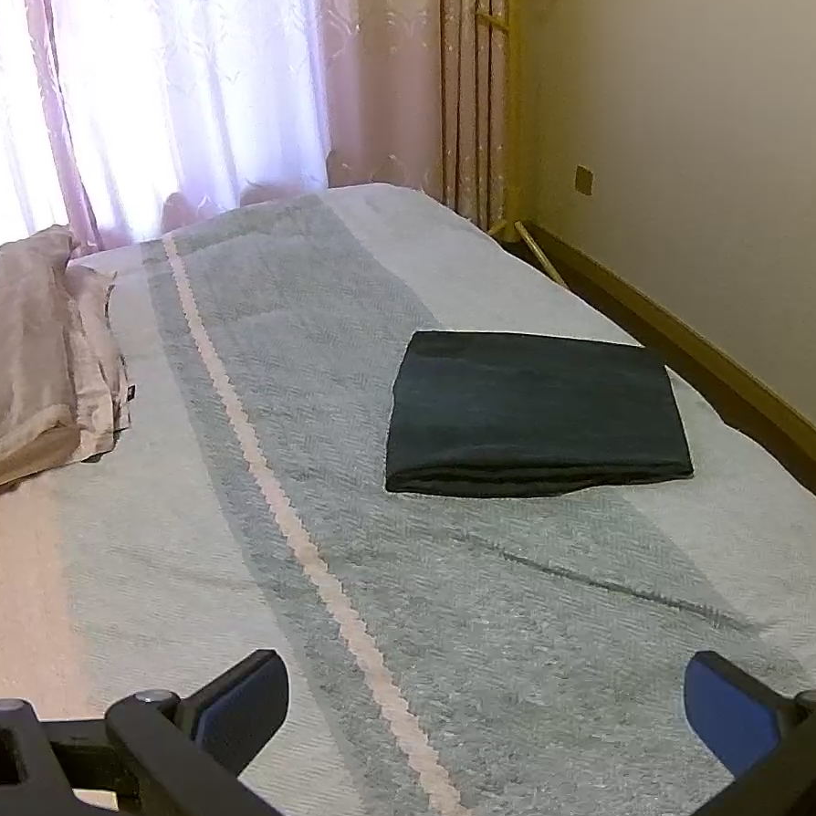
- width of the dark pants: 14.5 inches
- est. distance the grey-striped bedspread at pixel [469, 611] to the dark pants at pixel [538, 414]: 11.1 inches
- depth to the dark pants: 32.6 inches
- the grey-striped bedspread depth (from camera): 26.2 inches
